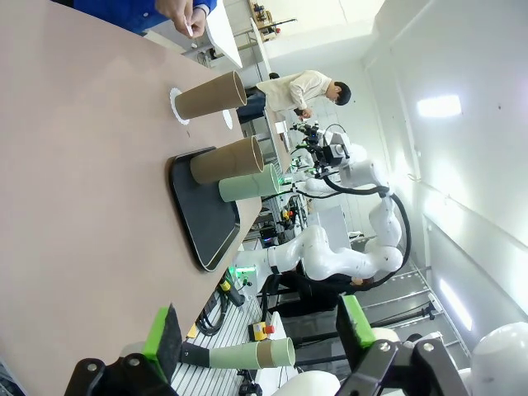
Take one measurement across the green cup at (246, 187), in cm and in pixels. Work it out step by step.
True span ≈ 16.5 cm
Endpoints: (221, 196), (277, 177)
Apparent span = √((277 - 221)² + (196 - 177)²) = 59 px
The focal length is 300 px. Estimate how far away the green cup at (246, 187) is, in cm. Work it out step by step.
Distance = focal length × true span / apparent span = 300 × 16.5 / 59 = 83.9 cm
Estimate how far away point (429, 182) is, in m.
3.826
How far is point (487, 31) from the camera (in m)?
1.706
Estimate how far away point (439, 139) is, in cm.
322.4
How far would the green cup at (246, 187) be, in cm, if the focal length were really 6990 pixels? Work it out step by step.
Distance = focal length × true span / apparent span = 6990 × 16.5 / 59 = 1954.8 cm
